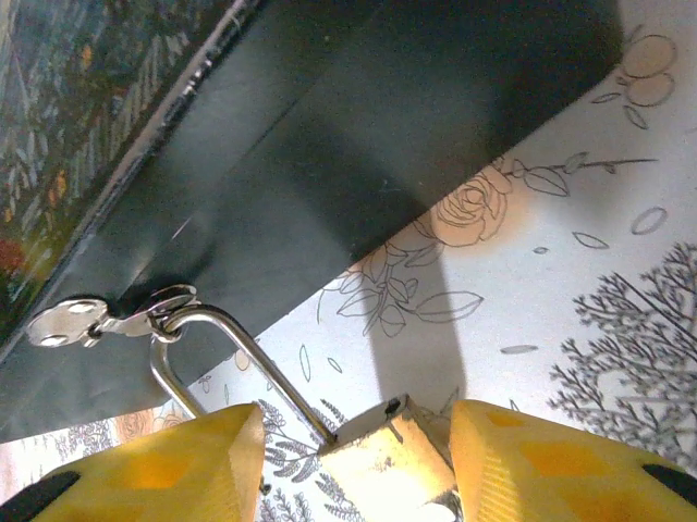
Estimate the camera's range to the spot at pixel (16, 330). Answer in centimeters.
8.9
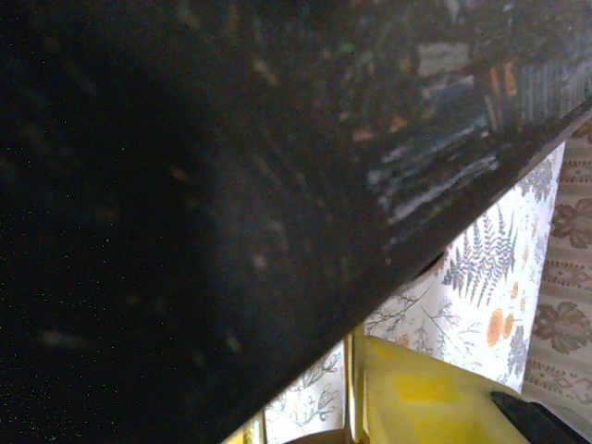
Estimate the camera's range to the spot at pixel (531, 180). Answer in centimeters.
38.5
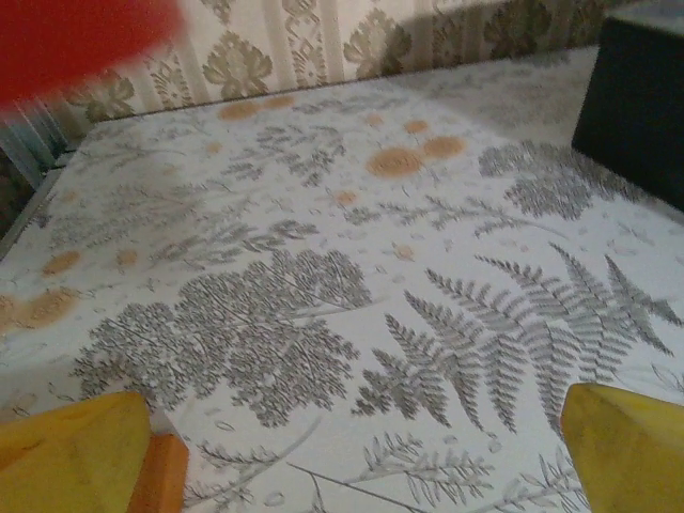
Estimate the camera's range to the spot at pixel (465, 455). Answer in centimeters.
16.1
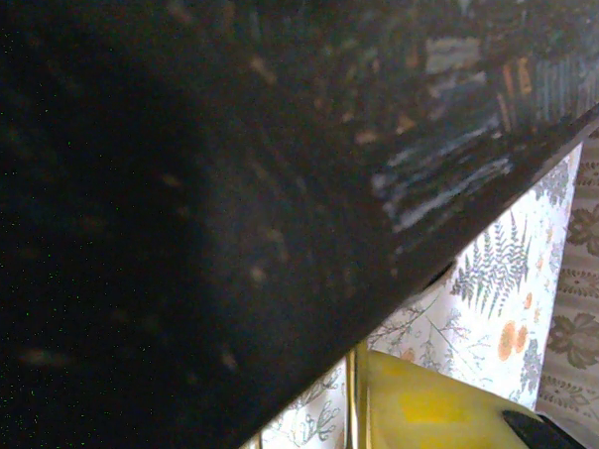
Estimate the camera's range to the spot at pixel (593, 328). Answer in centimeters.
46.7
